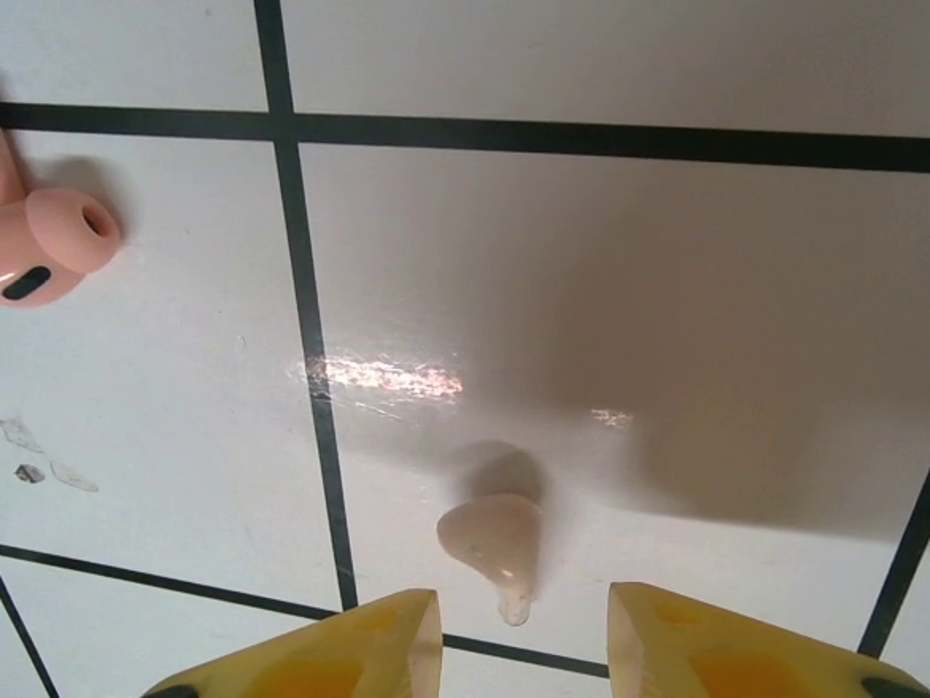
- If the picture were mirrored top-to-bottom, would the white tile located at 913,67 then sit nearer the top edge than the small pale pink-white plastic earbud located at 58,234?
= no
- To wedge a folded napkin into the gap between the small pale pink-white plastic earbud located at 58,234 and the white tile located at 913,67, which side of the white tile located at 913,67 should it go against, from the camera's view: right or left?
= left
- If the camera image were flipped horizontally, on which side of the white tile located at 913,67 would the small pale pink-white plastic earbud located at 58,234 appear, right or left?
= right
